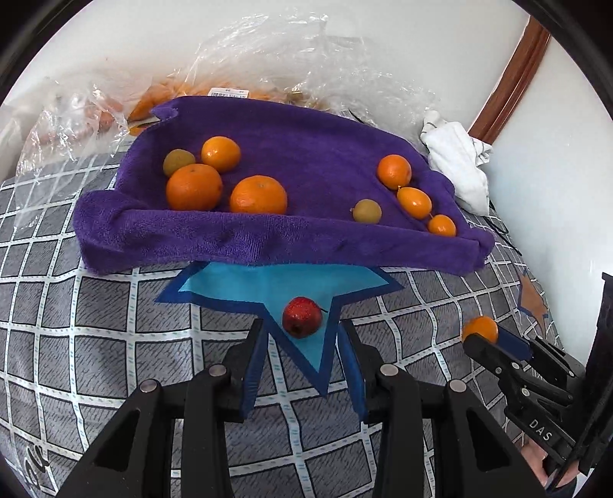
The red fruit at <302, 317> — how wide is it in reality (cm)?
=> 2.2 centimetres
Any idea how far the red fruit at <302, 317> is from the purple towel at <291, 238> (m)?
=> 0.048 metres
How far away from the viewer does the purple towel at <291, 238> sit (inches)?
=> 5.6 inches
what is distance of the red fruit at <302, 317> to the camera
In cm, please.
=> 12.7 centimetres
